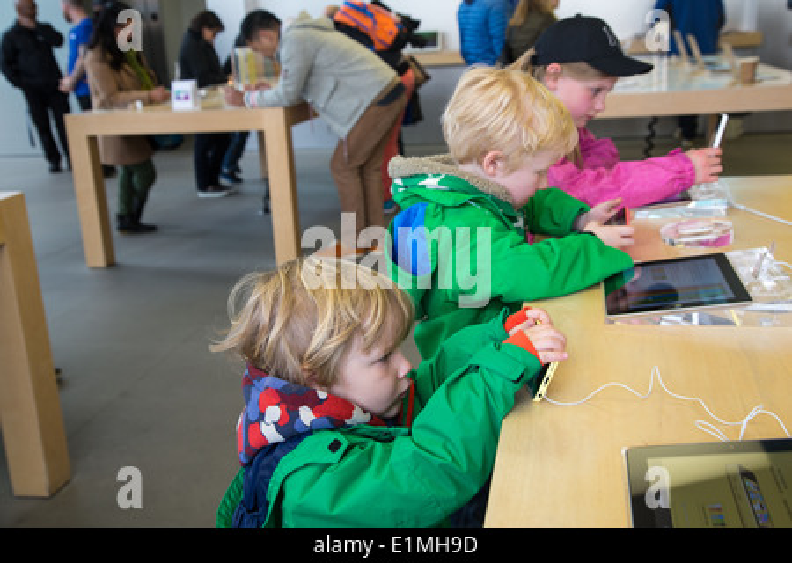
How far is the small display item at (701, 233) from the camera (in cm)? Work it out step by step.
Edge pixels: (660, 233), (733, 233)
Actual span ≈ 15.6 cm
Span in pixels = 733 - 660 = 73 px
Focal length ≈ 780 px
Depth = focal length * actual span / span in pixels = 780 * 15.6 / 73 = 166.7 cm
